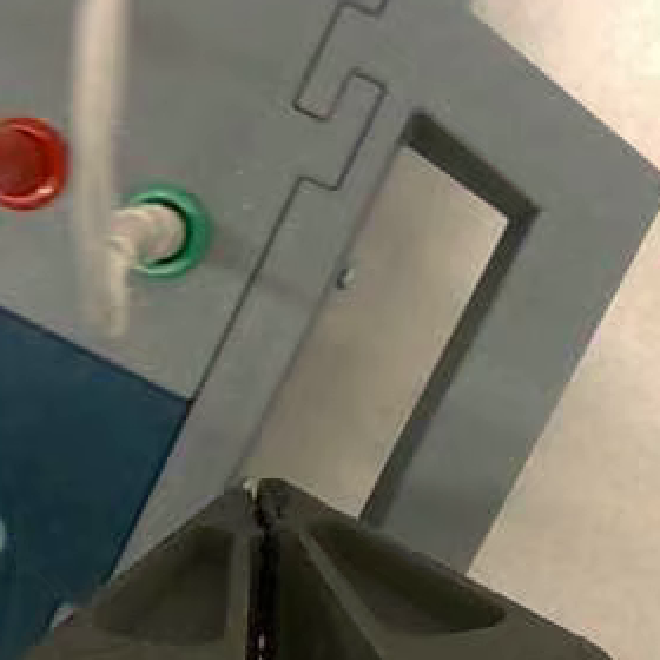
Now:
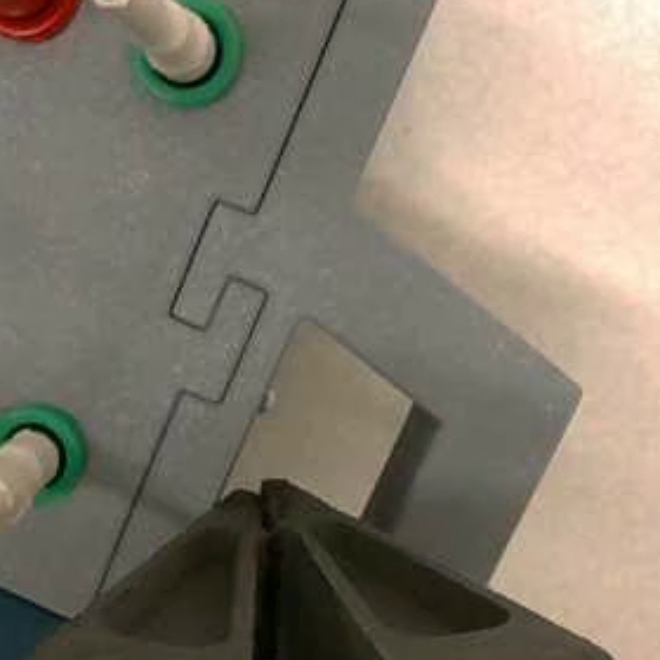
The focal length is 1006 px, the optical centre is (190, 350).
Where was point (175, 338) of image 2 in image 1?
[298, 127]
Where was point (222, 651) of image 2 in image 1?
on the gripper
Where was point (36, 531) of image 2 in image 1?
[157, 308]
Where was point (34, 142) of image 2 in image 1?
out of view
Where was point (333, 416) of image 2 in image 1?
[403, 312]
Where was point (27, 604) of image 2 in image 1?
[138, 382]
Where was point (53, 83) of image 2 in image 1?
out of view
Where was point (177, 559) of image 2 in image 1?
on the gripper
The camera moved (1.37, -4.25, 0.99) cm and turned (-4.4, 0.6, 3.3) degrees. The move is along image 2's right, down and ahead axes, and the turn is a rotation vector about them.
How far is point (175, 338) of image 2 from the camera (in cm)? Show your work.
Same point in image 1: (298, 127)
Lens distortion: small
With the camera's turn undone = (298, 127) rotated by (4.4, -0.6, -3.3) degrees = (274, 39)
Shift in y = 39 - 338 = -299 px
Pixels from centre = 39 - 350 = -311 px
Depth = (focal length * move down - pixels from centre * move ahead) / shift = (1006 * (-4.25) - (-311) * 0.99) / (-299) = (-4275.5 - (-307.89)) / (-299) = -3967.61 / (-299) = 13.3 cm
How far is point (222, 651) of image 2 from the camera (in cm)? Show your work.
Same point in image 1: it moves with the camera, so can't triangulate
Estimated depth ≈ 8.5 cm
